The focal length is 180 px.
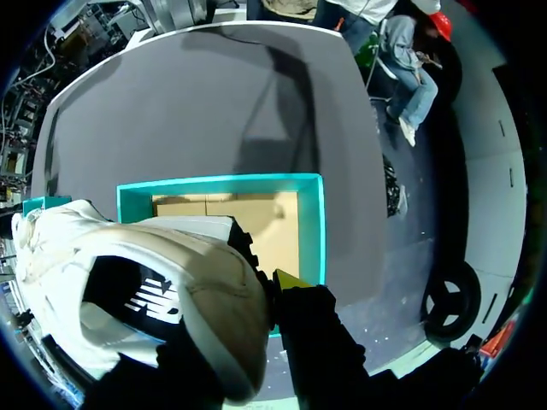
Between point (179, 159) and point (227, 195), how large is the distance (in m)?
0.155

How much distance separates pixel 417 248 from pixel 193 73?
2227 mm

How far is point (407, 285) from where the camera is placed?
4.513 ft

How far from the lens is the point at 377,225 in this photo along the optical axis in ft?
1.484

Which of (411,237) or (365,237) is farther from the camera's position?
(411,237)

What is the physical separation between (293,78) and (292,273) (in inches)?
21.15

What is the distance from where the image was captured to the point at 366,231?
17.63 inches

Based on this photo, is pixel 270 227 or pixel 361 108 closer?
pixel 270 227

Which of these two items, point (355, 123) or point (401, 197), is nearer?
point (355, 123)

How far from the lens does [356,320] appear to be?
129.5cm

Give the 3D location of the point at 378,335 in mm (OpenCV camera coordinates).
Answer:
(1239, 1467, 1339)

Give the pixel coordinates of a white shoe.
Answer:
(128,283)

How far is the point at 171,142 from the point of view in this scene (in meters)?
0.394

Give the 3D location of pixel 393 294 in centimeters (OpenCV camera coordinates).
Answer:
(128.7, 91.8, 134.9)

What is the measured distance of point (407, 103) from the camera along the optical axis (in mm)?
998

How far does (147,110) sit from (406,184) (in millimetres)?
1957

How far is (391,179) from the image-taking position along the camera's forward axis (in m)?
1.005

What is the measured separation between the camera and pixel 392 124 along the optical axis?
4.500 feet
